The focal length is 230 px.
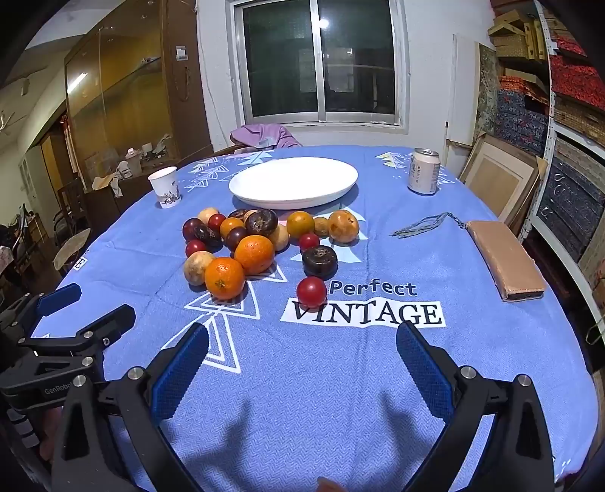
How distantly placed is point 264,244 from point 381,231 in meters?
0.176

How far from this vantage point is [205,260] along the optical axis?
25.3 centimetres

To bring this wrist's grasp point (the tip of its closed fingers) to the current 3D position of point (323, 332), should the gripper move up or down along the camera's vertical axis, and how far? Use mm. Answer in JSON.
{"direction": "down", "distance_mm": 32}

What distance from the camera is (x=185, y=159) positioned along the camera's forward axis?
3.881 feet

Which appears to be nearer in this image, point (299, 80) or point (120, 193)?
point (120, 193)

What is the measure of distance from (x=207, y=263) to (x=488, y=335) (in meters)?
0.322

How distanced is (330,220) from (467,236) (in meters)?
0.229

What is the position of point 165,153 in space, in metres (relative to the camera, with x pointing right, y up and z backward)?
(-0.939, 0.714, -1.263)

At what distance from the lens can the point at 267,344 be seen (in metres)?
0.199

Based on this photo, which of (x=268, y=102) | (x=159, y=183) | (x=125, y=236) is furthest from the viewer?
(x=268, y=102)

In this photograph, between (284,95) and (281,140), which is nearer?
(281,140)

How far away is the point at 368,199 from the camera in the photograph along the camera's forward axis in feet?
1.366

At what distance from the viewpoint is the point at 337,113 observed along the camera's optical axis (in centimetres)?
137.5

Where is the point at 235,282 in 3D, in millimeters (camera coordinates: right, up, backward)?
(-70, -25, -234)

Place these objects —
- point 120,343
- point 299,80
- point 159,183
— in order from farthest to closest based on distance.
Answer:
1. point 299,80
2. point 159,183
3. point 120,343

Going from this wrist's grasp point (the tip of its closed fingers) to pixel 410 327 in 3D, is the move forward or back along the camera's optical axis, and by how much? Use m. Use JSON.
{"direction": "back", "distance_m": 0.033}

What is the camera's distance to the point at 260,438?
13.4cm

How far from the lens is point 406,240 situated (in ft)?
1.014

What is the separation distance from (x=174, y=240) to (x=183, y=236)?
0.036 m

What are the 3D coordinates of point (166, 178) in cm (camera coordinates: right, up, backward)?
(-30.2, 17.7, -42.9)

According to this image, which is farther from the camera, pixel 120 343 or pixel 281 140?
pixel 281 140

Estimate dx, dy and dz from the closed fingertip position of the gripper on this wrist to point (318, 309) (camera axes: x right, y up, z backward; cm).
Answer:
(1.3, -1.5, -10.2)

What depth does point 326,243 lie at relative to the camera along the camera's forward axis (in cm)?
31.8

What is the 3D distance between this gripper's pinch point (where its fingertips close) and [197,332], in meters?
0.060

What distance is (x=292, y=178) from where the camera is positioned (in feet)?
1.639

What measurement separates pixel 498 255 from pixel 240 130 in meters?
1.369

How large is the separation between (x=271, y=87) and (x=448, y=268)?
66.09 inches
